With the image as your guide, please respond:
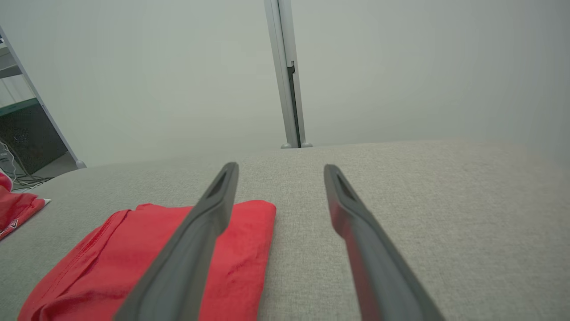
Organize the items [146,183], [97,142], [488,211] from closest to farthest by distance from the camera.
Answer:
[488,211] → [146,183] → [97,142]

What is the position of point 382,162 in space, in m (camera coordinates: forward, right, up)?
(0.333, 0.153, -0.006)

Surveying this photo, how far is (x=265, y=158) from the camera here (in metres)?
0.409

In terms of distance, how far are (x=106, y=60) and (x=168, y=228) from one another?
2.517 feet

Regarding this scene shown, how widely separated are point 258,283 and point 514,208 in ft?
0.901

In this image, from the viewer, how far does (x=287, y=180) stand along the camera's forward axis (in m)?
0.323

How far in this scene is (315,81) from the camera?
2.041 feet

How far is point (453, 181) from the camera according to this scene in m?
0.270

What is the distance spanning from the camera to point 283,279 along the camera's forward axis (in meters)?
0.191

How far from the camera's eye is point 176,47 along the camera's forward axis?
634mm

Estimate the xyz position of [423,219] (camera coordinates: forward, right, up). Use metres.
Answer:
(0.226, 0.148, -0.064)

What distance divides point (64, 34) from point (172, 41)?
0.395 metres

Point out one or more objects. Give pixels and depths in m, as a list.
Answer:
- folded garment [249, 238]: 0.195 m

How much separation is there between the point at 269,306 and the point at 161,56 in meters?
0.741

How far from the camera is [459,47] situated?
1.713 ft

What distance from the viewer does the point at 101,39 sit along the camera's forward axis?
65.7 cm

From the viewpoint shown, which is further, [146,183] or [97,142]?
[97,142]

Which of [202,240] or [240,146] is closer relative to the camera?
[202,240]
